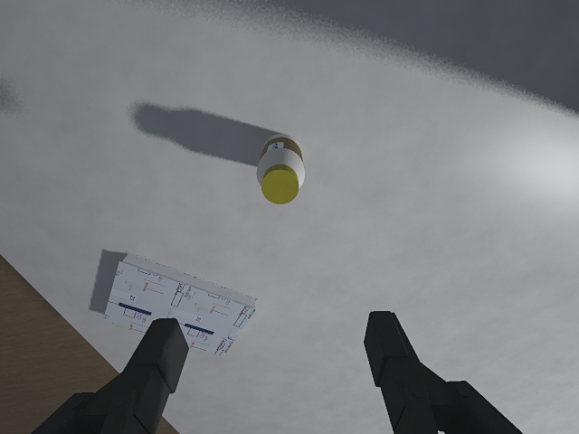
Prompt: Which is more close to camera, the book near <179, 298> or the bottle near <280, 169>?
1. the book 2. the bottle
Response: 2.

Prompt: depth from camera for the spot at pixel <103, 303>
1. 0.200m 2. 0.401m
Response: 2.

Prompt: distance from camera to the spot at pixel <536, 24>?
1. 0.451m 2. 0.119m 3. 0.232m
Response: 3.

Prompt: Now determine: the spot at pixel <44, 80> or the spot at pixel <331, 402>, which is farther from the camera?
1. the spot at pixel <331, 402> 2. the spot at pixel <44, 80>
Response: 1.

